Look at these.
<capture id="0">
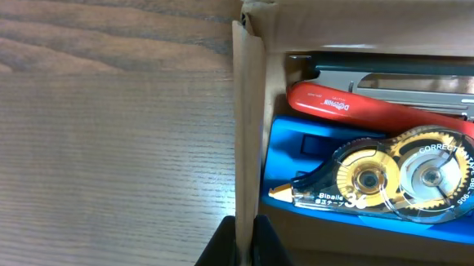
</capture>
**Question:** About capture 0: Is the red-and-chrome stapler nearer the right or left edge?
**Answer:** right

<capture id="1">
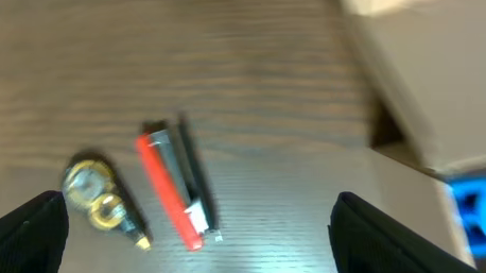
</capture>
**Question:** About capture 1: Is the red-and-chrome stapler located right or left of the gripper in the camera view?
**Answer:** left

